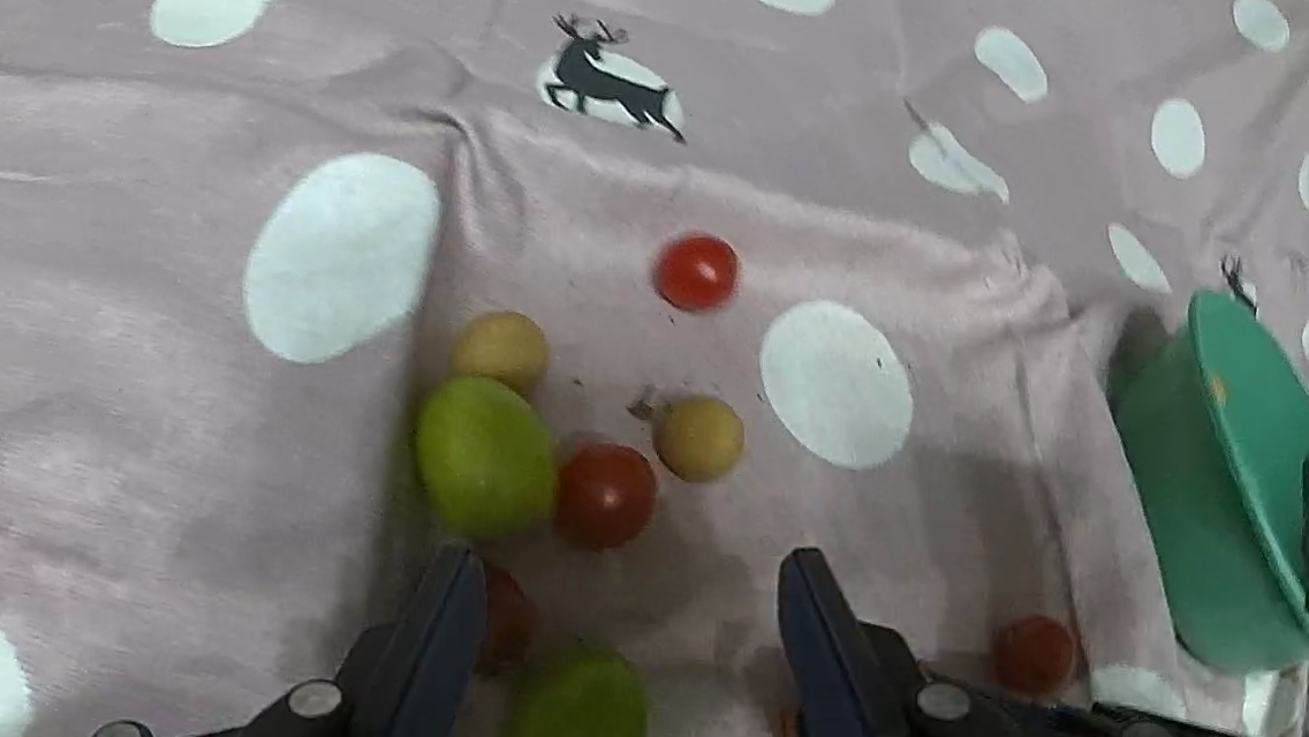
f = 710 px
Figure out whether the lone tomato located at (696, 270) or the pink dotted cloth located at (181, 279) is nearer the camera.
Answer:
The pink dotted cloth.
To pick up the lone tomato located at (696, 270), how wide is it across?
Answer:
0.03m.
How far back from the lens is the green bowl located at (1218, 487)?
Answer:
0.21m.
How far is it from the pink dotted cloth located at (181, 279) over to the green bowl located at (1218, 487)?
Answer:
0.38m.
